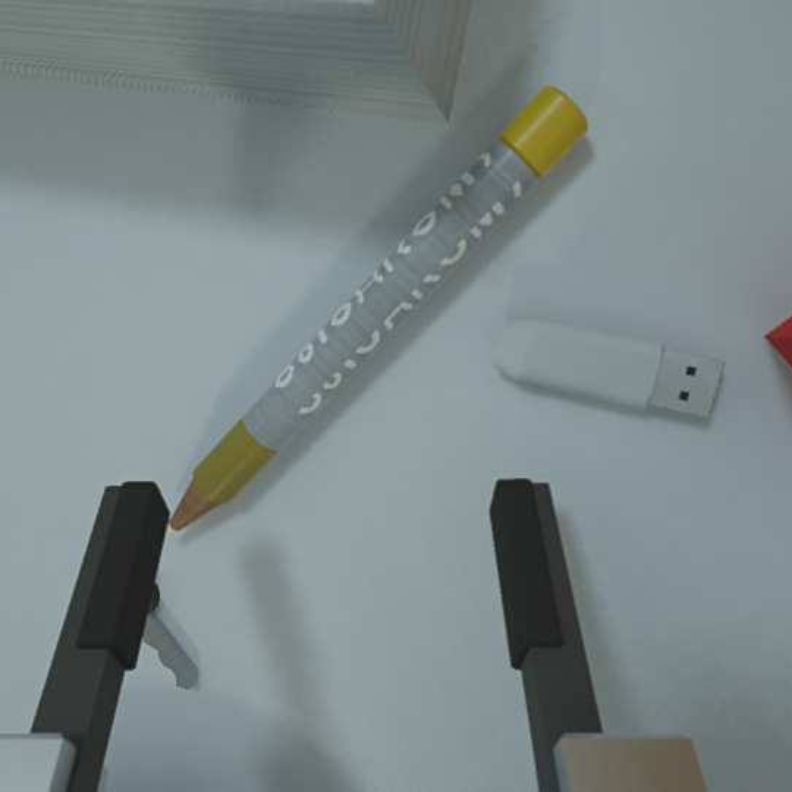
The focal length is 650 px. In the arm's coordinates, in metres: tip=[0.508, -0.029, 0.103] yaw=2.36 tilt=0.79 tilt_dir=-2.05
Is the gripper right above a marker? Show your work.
Marker: at (387, 298)
Where the gripper would land if lowered vertically: (367, 467)
Offset right in the picture ≈ 0.009 m
Offset up in the picture ≈ 0.042 m
Picture right, in the arm's axes = (cos(yaw), sin(yaw)) = (cos(2.36), sin(2.36)) = (-0.710, 0.704)
Picture up, in the arm's axes = (-sin(yaw), cos(yaw)) = (-0.704, -0.710)
Move = offset right × picture right + offset up × picture up = 0.009 × (-0.710, 0.704) + 0.042 × (-0.704, -0.710) = (-0.036, -0.023) m
Goal = tip + move = (0.508, -0.029) + (-0.036, -0.023) = (0.472, -0.052) m
Distance to move = √((-0.036)² + (-0.023)²) = 0.043 m
Lined up (within 0.02 m)? 0.043 ≥ 0.02, so no
